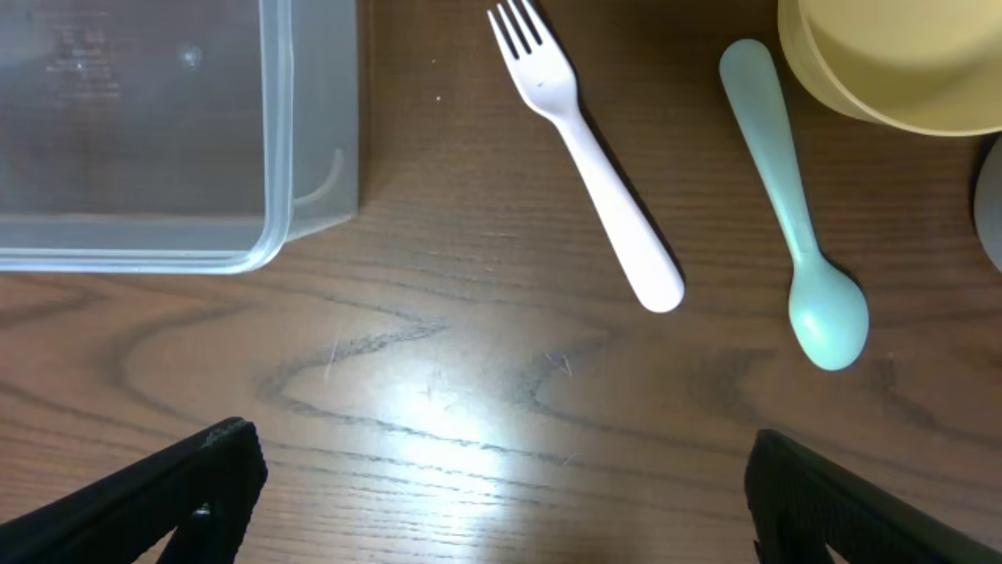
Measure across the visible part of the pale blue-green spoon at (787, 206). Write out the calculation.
True size ~ 15.7 cm
Endpoints: (727, 50), (848, 364)
Apparent size = sqrt((848 - 727)**2 + (364 - 50)**2) = 337 px
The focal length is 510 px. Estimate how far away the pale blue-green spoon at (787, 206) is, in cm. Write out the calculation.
Depth = focal length * true size / apparent size = 510 * 15.7 / 337 = 23.8 cm
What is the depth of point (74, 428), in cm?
29.7
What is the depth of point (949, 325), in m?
0.238
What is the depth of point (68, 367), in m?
0.290
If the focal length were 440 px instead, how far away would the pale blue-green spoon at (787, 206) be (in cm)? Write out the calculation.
Depth = focal length * true size / apparent size = 440 * 15.7 / 337 = 20.5 cm
